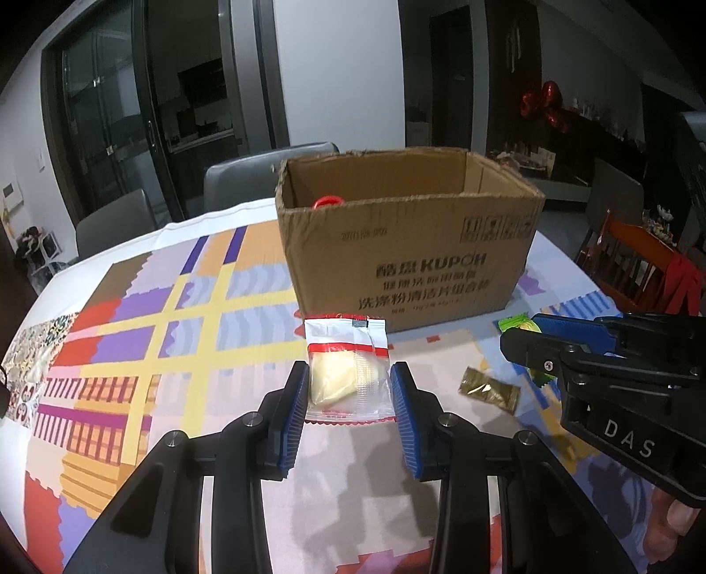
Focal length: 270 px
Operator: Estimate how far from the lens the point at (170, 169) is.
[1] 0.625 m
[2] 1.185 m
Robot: [2]
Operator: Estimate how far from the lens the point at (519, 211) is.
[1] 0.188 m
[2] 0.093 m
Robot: [1]
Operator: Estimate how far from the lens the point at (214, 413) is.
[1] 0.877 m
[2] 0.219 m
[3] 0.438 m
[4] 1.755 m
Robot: [2]
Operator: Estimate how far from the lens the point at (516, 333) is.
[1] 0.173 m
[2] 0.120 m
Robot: [2]
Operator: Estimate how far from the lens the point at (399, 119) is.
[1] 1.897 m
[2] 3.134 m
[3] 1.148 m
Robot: [3]
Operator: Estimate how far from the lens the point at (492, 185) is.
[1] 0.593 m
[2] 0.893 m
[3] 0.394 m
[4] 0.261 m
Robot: [4]
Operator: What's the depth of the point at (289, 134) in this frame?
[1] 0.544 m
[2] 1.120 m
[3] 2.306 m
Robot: [2]
